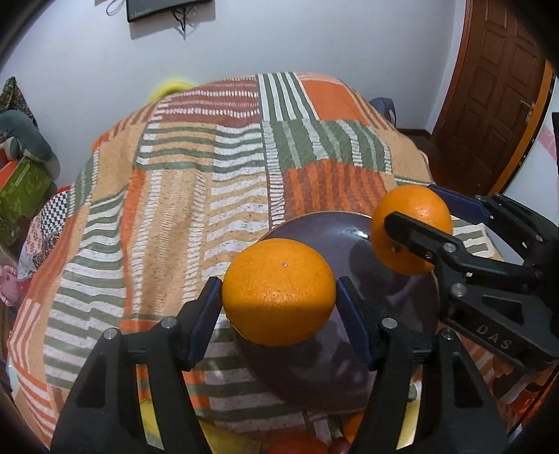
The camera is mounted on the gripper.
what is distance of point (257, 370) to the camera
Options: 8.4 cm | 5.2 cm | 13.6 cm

13.6 cm

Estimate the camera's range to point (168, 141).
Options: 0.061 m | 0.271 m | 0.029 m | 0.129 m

0.271 m

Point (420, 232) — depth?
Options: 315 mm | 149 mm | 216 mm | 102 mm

102 mm

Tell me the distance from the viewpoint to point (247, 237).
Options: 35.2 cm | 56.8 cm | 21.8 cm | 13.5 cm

21.8 cm

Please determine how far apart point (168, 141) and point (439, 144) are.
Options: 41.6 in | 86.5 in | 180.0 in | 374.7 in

86.5 in

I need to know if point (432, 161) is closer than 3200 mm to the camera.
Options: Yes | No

Yes

